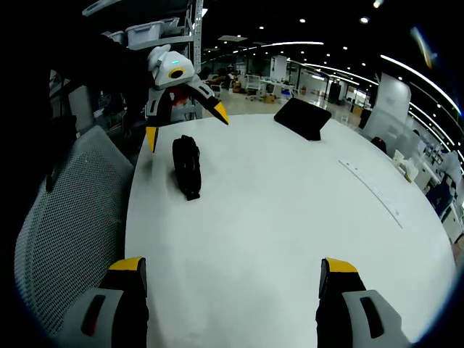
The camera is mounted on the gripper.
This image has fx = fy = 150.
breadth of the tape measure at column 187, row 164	4.6 centimetres
